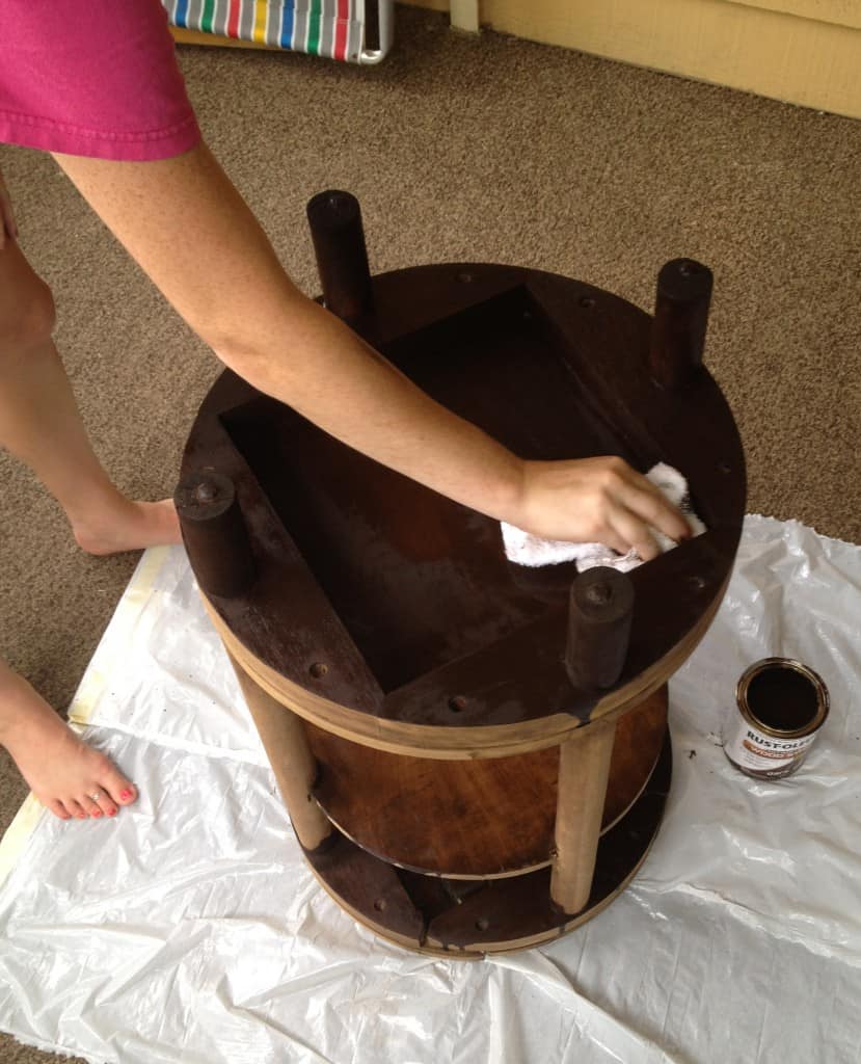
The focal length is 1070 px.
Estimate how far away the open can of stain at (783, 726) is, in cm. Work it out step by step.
Edges: (776, 657), (776, 779)
Physical span ≈ 9.8 cm
Span in pixels = 779 - 657 = 122 px
Distance from the camera = focal length · physical span / span in pixels = 1070 · 9.8 / 122 = 86.0 cm
